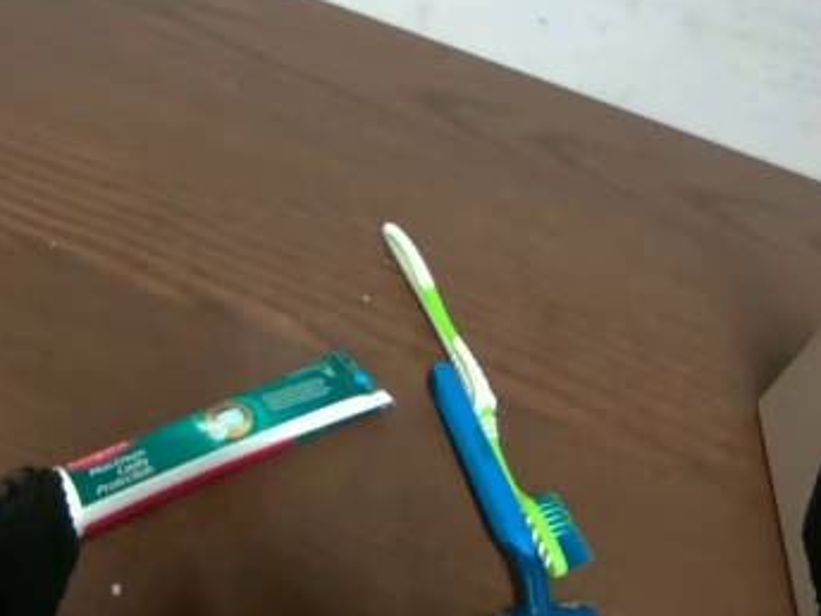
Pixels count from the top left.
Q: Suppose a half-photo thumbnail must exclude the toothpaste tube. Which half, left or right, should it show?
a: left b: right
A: b
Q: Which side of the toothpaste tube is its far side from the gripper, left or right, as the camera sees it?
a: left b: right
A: a
